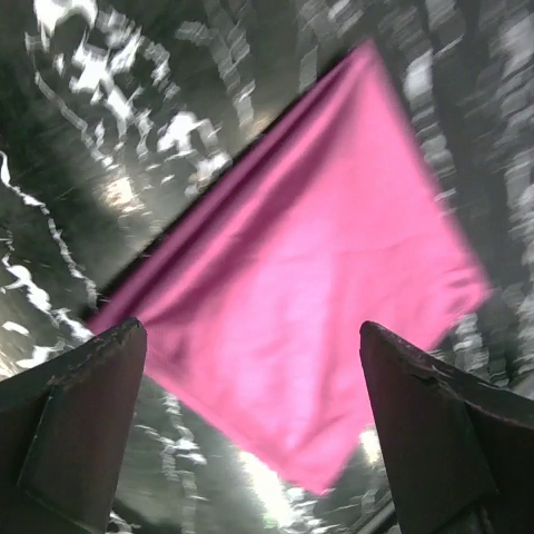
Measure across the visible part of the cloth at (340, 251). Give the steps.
Real size ≈ 25.7 cm
Opposite edges: (201, 414), (421, 157)
Apparent size = √((421 - 201)² + (414 - 157)²) = 338 px
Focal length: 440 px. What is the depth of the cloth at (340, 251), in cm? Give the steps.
Depth = focal length × real size / apparent size = 440 × 25.7 / 338 = 33.5 cm
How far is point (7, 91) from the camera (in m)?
0.205
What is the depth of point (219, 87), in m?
0.254
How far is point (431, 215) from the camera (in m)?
0.362
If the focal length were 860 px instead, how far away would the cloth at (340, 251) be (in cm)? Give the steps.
Depth = focal length × real size / apparent size = 860 × 25.7 / 338 = 65.4 cm
